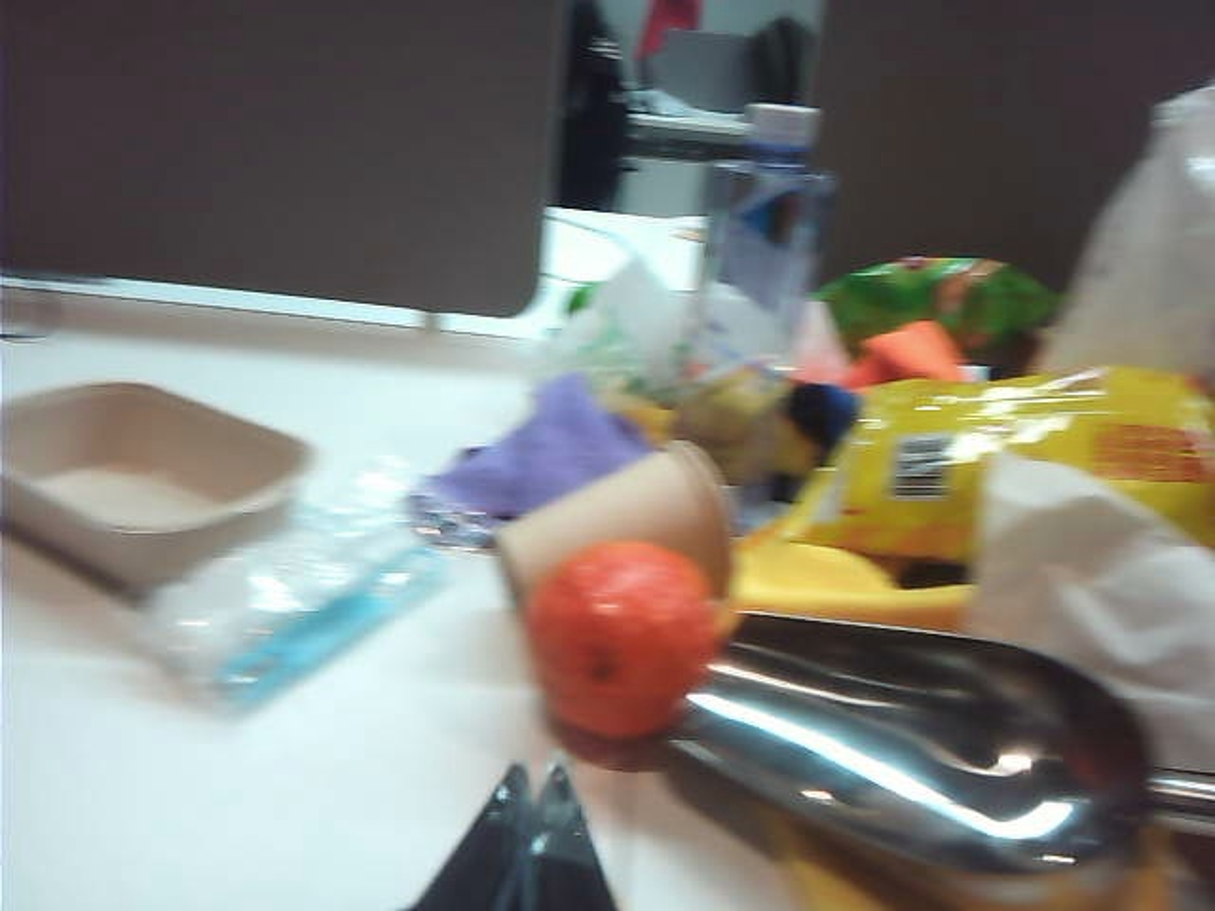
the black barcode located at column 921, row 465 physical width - 2.4 cm.
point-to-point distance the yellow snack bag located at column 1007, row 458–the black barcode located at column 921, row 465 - 4.0 cm.
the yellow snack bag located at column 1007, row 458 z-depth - 38.6 cm.
